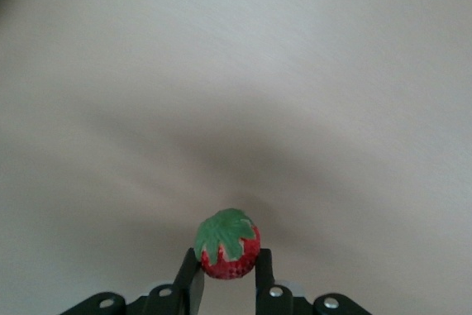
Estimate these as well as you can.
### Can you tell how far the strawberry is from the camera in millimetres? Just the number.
146

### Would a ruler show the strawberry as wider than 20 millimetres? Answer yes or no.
Yes

